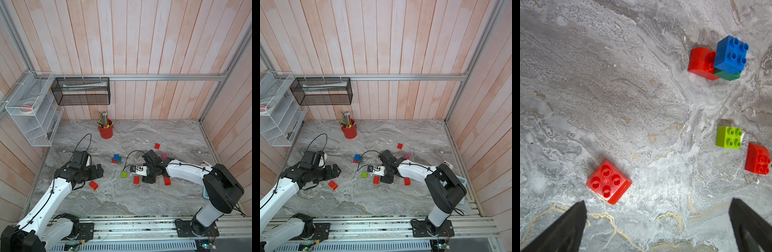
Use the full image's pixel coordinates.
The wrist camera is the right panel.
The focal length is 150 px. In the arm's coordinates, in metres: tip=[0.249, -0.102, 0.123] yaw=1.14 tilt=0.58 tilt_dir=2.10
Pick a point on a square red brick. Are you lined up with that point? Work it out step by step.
Square red brick: pixel (609, 180)
Going straight down, the gripper lands at: (629, 162)
Gap right in the image ≈ -0.025 m
Gap up in the image ≈ -0.013 m
Image right, in the arm's axes = (cos(yaw), sin(yaw)) = (cos(1.14), sin(1.14)) = (0.418, 0.909)
Image up, in the arm's axes = (-sin(yaw), cos(yaw)) = (-0.909, 0.418)
Move = gap right × image right + gap up × image up = -0.025 × (0.418, 0.909) + (-0.013) × (-0.909, 0.418) = (0.001, -0.028) m
Target = tip + move = (0.249, -0.102) + (0.001, -0.028) = (0.250, -0.130) m
Distance to move = √(0.001² + (-0.028)²) = 0.028 m
Lined up (within 0.02 m)? 0.028 ≥ 0.02, so no
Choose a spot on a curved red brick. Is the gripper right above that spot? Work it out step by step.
Curved red brick: pixel (700, 62)
Going straight down, the gripper lands at: (629, 162)
Gap right in the image ≈ 0.096 m
Gap up in the image ≈ 0.127 m
Image right, in the arm's axes = (cos(yaw), sin(yaw)) = (cos(1.14), sin(1.14)) = (0.418, 0.909)
Image up, in the arm's axes = (-sin(yaw), cos(yaw)) = (-0.909, 0.418)
Move = gap right × image right + gap up × image up = 0.096 × (0.418, 0.909) + 0.127 × (-0.909, 0.418) = (-0.075, 0.140) m
Target = tip + move = (0.249, -0.102) + (-0.075, 0.140) = (0.174, 0.038) m
Distance to move = √((-0.075)² + 0.140²) = 0.159 m
Lined up (within 0.02 m)? 0.159 ≥ 0.02, so no
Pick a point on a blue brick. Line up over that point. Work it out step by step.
Blue brick: pixel (731, 55)
Going straight down, the gripper lands at: (629, 162)
Gap right in the image ≈ 0.107 m
Gap up in the image ≈ 0.122 m
Image right, in the arm's axes = (cos(yaw), sin(yaw)) = (cos(1.14), sin(1.14)) = (0.418, 0.909)
Image up, in the arm's axes = (-sin(yaw), cos(yaw)) = (-0.909, 0.418)
Move = gap right × image right + gap up × image up = 0.107 × (0.418, 0.909) + 0.122 × (-0.909, 0.418) = (-0.066, 0.148) m
Target = tip + move = (0.249, -0.102) + (-0.066, 0.148) = (0.183, 0.046) m
Distance to move = √((-0.066)² + 0.148²) = 0.162 m
Lined up already (within 0.02 m)? 0.162 ≥ 0.02, so no
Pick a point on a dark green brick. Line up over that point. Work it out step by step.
Dark green brick: pixel (726, 75)
Going straight down, the gripper lands at: (629, 162)
Gap right in the image ≈ 0.131 m
Gap up in the image ≈ 0.110 m
Image right, in the arm's axes = (cos(yaw), sin(yaw)) = (cos(1.14), sin(1.14)) = (0.418, 0.909)
Image up, in the arm's axes = (-sin(yaw), cos(yaw)) = (-0.909, 0.418)
Move = gap right × image right + gap up × image up = 0.131 × (0.418, 0.909) + 0.110 × (-0.909, 0.418) = (-0.045, 0.165) m
Target = tip + move = (0.249, -0.102) + (-0.045, 0.165) = (0.204, 0.063) m
Distance to move = √((-0.045)² + 0.165²) = 0.171 m
Lined up already (within 0.02 m)? 0.171 ≥ 0.02, so no
